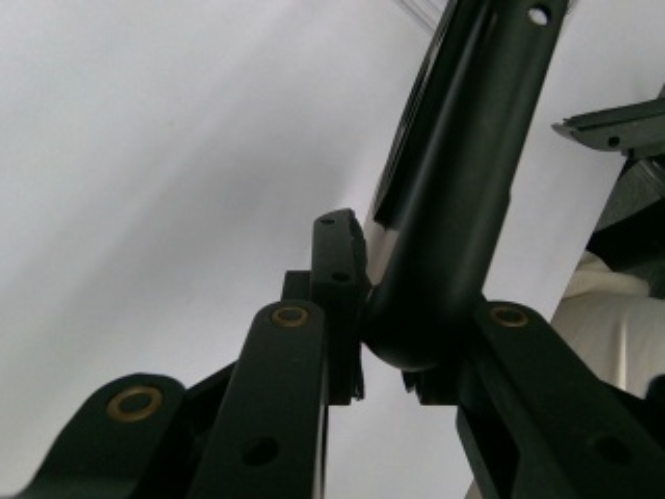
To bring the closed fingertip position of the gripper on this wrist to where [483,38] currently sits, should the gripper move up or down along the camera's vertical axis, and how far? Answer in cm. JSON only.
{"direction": "up", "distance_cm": 4.3}

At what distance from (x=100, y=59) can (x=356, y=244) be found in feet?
0.637

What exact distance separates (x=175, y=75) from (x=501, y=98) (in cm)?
20.8

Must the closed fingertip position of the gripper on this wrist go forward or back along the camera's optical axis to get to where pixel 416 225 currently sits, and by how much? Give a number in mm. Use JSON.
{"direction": "back", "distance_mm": 35}

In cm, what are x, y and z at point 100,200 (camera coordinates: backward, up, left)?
(-21.9, 2.4, 11.2)

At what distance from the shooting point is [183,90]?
0.783 ft

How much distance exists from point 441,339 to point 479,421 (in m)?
0.015

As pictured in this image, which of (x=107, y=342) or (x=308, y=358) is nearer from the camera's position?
(x=308, y=358)

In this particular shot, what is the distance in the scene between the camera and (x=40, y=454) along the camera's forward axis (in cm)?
19.9

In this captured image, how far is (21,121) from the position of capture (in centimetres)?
21.2

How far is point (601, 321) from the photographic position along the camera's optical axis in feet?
1.122

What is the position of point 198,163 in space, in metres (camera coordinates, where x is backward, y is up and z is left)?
(-0.237, 0.045, 0.070)

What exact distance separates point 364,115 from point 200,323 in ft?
0.505

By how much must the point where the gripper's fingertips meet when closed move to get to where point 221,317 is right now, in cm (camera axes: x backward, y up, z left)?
(-11.9, -2.8, 7.0)

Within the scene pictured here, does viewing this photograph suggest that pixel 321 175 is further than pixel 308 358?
Yes

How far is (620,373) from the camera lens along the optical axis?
0.312 metres

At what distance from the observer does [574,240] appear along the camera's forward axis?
1.055 ft

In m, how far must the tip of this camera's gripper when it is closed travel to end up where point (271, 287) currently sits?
0.139

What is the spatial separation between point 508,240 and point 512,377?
258 mm

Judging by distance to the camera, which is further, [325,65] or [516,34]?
[325,65]

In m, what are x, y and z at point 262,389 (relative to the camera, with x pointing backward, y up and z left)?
(-0.061, -0.019, 0.009)

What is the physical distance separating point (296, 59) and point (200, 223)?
0.112 meters

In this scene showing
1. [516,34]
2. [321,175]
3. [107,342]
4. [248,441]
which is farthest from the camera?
[321,175]

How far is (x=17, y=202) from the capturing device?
0.207 metres

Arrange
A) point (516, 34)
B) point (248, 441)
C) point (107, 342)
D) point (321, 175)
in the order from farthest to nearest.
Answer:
point (321, 175) > point (107, 342) > point (516, 34) > point (248, 441)

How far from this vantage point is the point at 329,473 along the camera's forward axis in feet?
0.788

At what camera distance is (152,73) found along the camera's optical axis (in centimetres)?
23.4
